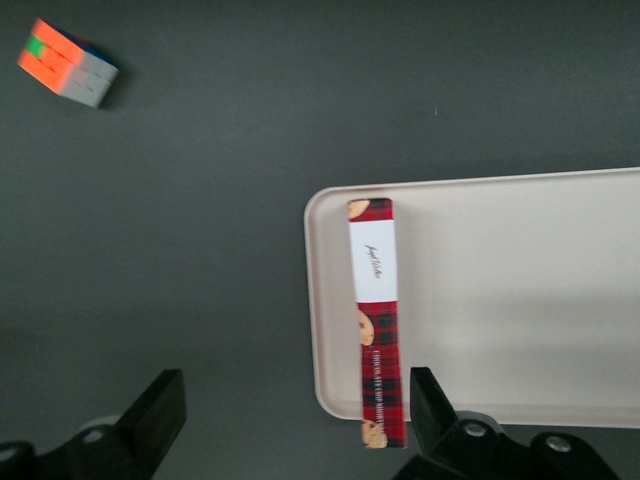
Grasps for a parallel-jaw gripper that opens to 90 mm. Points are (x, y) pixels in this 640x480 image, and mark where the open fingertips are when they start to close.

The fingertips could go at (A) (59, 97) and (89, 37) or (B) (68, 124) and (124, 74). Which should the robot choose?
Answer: A

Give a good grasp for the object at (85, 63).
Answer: [[48, 93], [91, 35]]

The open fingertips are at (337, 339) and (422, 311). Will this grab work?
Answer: Yes

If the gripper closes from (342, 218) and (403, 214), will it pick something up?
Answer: No

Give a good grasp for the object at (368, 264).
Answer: [[349, 320], [408, 319]]

